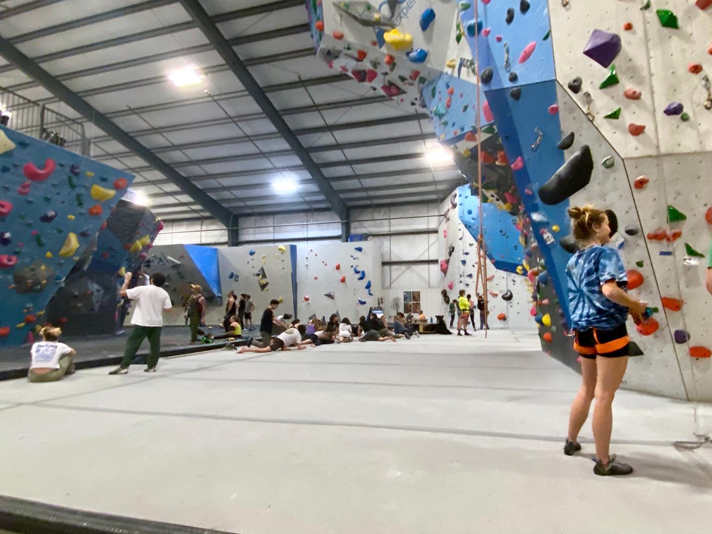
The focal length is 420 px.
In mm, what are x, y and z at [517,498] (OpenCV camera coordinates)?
(567, 811, 1461)

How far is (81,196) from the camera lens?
278 inches

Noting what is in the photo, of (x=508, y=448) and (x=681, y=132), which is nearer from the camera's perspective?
(x=508, y=448)

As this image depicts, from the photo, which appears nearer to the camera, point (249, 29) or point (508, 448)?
point (508, 448)

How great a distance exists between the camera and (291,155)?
16572mm

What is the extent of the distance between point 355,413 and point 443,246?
616 inches

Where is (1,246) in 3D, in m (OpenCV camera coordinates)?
(-4.93, -0.29, 6.16)

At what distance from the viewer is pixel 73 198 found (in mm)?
6945

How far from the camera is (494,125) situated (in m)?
3.97

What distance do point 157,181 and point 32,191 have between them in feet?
45.4

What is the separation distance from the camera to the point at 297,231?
2154cm

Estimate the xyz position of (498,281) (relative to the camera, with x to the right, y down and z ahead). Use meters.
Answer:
(4.72, 0.48, 13.79)

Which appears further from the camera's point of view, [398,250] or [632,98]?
[398,250]

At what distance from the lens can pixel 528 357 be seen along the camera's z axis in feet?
18.1

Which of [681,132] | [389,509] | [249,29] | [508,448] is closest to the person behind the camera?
[389,509]

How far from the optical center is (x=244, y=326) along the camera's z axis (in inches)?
590

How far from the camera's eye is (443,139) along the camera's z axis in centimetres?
481

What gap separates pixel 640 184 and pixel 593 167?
0.35 m

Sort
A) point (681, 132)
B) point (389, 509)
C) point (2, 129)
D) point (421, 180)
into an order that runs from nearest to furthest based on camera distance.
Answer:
point (389, 509)
point (681, 132)
point (2, 129)
point (421, 180)

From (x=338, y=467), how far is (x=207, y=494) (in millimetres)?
521

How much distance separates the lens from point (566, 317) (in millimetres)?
4029

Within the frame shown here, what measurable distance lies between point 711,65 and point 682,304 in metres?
1.62

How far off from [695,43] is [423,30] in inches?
104
